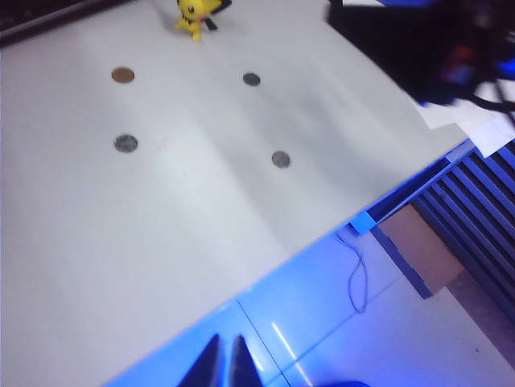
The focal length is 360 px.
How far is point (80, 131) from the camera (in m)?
0.315
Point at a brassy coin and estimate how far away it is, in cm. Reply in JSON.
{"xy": [123, 74], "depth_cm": 35.4}
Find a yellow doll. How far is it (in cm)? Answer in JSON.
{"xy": [194, 16], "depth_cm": 37.4}
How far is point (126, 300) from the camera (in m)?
0.260
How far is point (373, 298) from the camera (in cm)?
107.5
